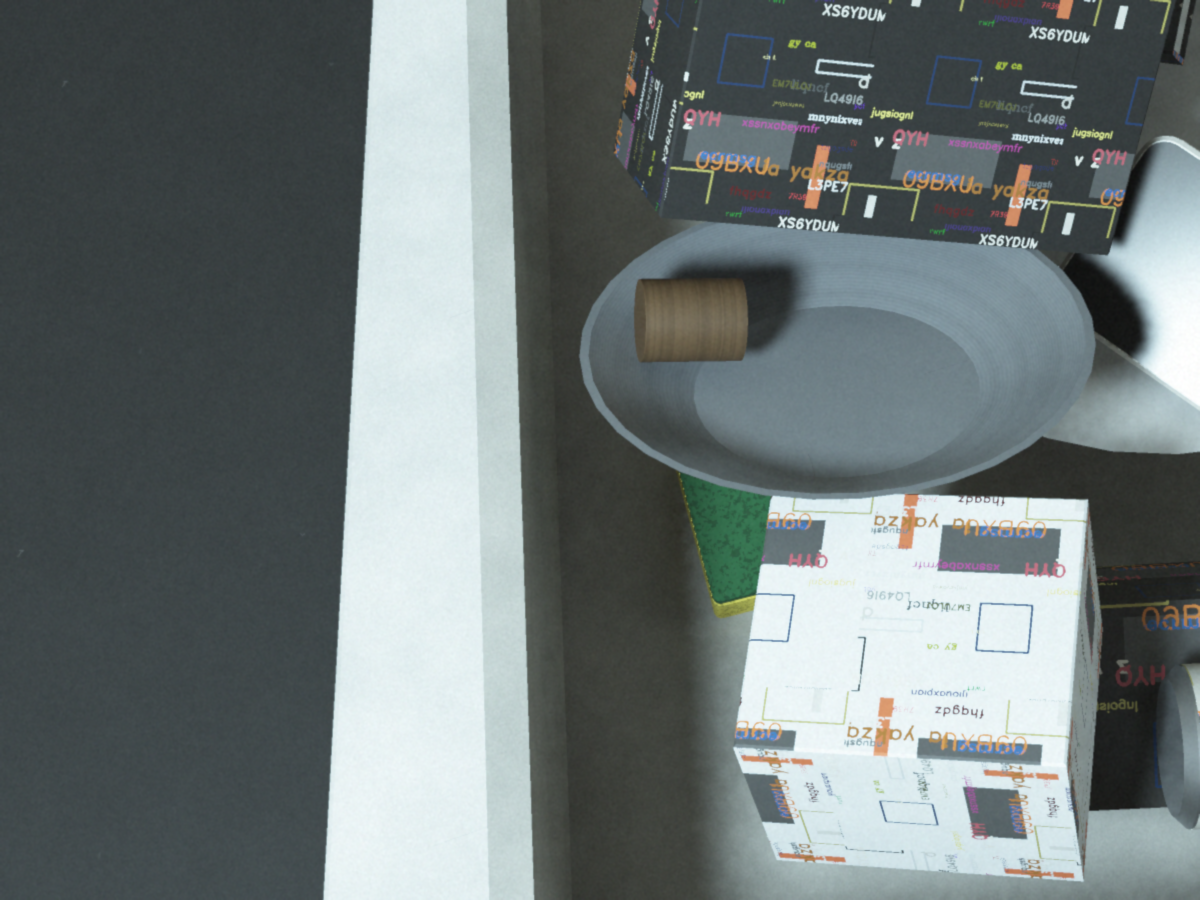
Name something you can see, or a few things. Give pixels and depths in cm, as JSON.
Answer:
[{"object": "plate", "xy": [847, 361], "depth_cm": 88.5}, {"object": "box", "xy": [925, 683], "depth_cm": 77.3}]

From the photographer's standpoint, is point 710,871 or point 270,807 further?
point 270,807

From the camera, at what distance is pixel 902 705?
2.528 ft

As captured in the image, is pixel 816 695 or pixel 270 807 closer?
pixel 816 695

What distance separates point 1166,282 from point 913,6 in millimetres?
147

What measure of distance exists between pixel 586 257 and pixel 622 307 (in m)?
0.137

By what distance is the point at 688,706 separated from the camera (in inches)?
38.07

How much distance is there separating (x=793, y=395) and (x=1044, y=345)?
0.084 metres

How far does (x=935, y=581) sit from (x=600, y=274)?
0.274 metres

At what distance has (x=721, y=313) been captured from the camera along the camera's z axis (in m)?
0.860

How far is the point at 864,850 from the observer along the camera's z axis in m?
0.826

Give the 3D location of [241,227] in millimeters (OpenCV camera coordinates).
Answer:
(-257, -159, 1879)

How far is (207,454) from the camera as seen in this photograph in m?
1.828

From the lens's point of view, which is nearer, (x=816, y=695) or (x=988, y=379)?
(x=816, y=695)

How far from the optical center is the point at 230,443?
183.0 centimetres

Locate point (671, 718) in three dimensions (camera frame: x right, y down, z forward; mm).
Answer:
(26, 99, 966)

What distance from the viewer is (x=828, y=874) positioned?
94.5 centimetres

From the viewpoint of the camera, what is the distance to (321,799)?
5.739ft
